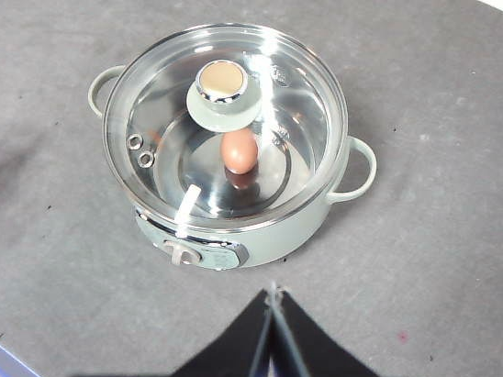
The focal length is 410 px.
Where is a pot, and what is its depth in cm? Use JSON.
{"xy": [320, 216], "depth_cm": 43.5}
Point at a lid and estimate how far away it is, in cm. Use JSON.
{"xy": [174, 91], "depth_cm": 45.7}
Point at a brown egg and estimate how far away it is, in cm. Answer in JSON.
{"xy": [240, 150], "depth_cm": 44.6}
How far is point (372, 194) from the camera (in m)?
0.53
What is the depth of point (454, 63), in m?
0.60
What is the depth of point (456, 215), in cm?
51.8
